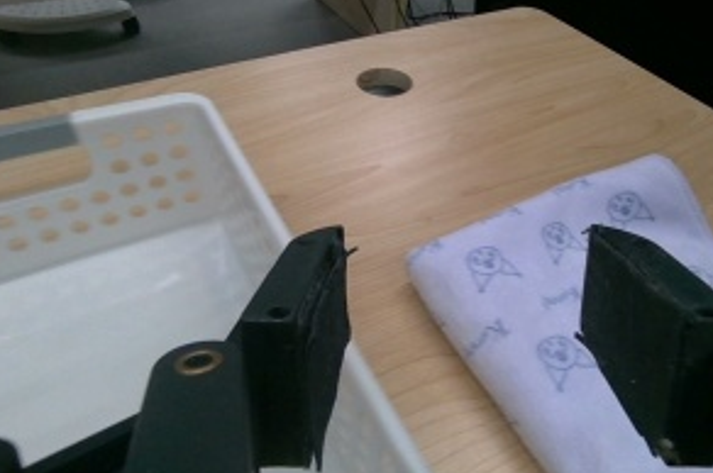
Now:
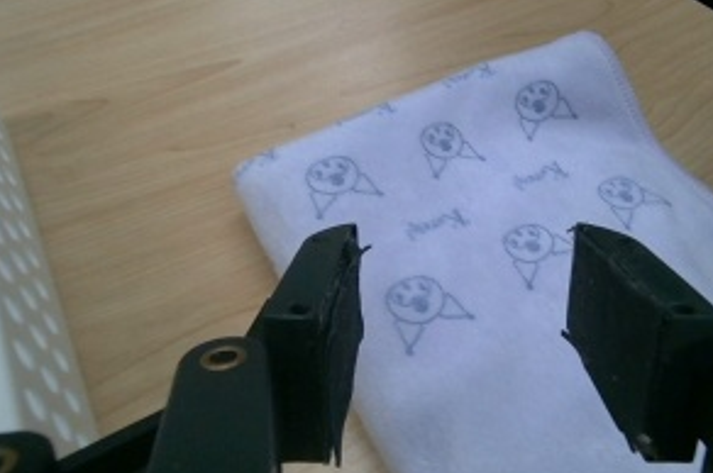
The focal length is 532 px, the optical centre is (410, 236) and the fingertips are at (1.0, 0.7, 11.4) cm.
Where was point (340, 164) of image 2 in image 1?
[490, 252]
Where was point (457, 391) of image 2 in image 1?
[600, 415]
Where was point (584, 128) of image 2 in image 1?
[661, 227]
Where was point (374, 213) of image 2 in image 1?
[519, 289]
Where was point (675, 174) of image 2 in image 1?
out of view
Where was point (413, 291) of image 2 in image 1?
[555, 346]
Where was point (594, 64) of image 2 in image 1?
[666, 179]
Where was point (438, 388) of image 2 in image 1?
[586, 414]
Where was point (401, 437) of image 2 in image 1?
[561, 448]
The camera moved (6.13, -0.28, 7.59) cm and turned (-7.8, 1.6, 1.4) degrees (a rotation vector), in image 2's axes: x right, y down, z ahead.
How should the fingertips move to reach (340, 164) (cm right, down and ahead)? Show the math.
Same point in image 1: (490, 252)
Lens distortion: small
Corrected for the turn = (490, 252) rotated by (7.8, -1.6, -1.4) degrees = (475, 178)
Disparity in x = 475 - 340 = 135 px
Pixels from centre = 475 - 410 = 65 px
Depth = (focal length * move right - pixels from centre * move ahead) / disparity = (532 * 6.13 - 65 * 7.59) / 135 = (3261.16 - 493.35) / 135 = 2767.81 / 135 = 20.5 cm
Right of the camera = (x - centre x) * depth / focal length = (340 - 410) * 20.5 / 532 = -2.7 cm
Down from the camera = (y - centre y) * depth / focal length = (164 - 236) * 20.5 / 532 = -2.8 cm
From the fingertips = (right, down, depth) - fingertips = (-2.7, -2.8, 20.5) - (1.0, 0.7, 11.4) = (-3.7, -3.5, 9.1) cm
Between the fingers? no
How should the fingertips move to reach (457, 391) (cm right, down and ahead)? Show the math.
Same point in image 1: (600, 415)
Lens distortion: small
Corrected for the turn = (600, 415) rotated by (7.8, -1.6, -1.4) degrees = (580, 332)
Disparity in x = 580 - 457 = 123 px
Pixels from centre = 580 - 410 = 170 px
Depth = (focal length * move right - pixels from centre * move ahead) / disparity = (532 * 6.13 - 170 * 7.59) / 123 = (3261.16 - 1290.3) / 123 = 1970.86 / 123 = 16.0 cm
Right of the camera = (x - centre x) * depth / focal length = (457 - 410) * 16.0 / 532 = 1.4 cm
Down from the camera = (y - centre y) * depth / focal length = (391 - 236) * 16.0 / 532 = 4.7 cm
From the fingertips = (right, down, depth) - fingertips = (1.4, 4.7, 16.0) - (1.0, 0.7, 11.4) = (0.4, 4.0, 4.6) cm
Between the fingers? no
